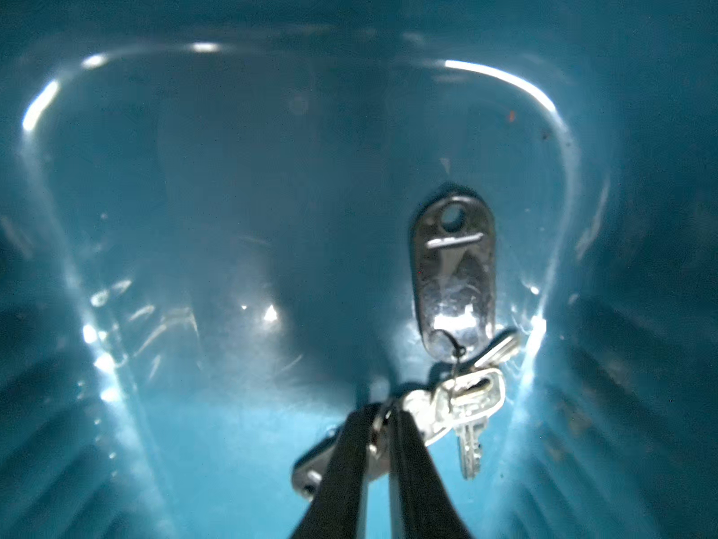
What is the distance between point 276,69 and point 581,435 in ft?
0.393

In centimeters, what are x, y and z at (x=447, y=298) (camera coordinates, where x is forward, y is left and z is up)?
(8.4, -2.5, -0.8)

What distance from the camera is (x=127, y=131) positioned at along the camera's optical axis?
0.064m

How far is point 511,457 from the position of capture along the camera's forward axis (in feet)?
0.370

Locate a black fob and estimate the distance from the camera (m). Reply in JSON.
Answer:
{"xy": [453, 275], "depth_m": 0.082}

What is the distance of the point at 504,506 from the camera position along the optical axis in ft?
0.401

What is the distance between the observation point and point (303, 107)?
0.064m

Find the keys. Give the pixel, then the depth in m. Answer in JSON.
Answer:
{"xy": [461, 397], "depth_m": 0.098}

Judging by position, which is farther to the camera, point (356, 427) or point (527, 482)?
point (527, 482)

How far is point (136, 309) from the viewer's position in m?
0.082

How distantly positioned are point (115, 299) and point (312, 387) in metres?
0.058

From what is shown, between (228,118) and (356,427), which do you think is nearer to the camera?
(228,118)

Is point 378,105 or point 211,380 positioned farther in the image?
point 211,380

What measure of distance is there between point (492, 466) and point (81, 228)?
0.482 ft

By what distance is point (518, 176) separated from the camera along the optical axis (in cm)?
7.1

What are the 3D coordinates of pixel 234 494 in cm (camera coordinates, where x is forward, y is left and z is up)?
(11.4, 4.5, -7.7)

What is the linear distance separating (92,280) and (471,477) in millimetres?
137

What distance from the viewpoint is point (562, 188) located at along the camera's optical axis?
0.238ft

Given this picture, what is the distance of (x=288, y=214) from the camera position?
0.239ft
